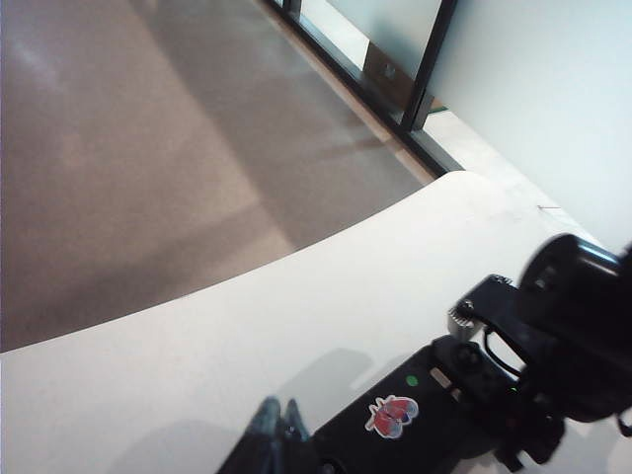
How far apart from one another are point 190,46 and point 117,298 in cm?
147.8

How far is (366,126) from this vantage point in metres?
2.03

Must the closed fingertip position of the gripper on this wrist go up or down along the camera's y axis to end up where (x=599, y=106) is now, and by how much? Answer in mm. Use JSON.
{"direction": "up", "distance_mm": 392}

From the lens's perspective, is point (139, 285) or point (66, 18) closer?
point (139, 285)

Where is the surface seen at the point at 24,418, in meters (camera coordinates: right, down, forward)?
(-0.249, 0.149, 0.371)

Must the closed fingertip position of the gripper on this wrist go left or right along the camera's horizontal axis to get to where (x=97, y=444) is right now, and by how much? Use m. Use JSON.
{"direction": "left", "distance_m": 0.176}

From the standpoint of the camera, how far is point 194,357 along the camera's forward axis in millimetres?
429

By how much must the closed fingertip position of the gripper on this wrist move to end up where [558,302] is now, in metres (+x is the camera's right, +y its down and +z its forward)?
(0.166, 0.005, 0.207)

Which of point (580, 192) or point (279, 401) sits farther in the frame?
point (580, 192)

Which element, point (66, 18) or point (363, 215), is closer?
point (363, 215)

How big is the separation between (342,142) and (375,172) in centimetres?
21.7

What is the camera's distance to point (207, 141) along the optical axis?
1795 millimetres

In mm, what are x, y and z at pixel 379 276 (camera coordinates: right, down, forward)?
(66, 45, 531)

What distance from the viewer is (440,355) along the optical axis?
0.43 metres

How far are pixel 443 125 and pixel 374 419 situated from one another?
1.85 metres

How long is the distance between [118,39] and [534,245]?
88.86 inches

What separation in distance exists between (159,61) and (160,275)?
1.24m

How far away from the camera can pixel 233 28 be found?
2.43 meters

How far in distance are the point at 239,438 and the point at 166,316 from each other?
142 millimetres

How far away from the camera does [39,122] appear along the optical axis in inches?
67.64

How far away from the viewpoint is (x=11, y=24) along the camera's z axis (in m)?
2.14

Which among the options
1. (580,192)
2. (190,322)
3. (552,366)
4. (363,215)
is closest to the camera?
(552,366)

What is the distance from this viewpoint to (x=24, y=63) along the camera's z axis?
194.6cm

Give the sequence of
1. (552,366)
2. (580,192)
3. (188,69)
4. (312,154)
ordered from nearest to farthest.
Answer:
(552,366)
(580,192)
(312,154)
(188,69)

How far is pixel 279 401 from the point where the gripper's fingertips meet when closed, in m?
0.34

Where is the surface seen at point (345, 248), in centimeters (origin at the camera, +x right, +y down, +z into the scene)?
(2.6, 1.2, 55.1)

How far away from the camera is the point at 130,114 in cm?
183.5
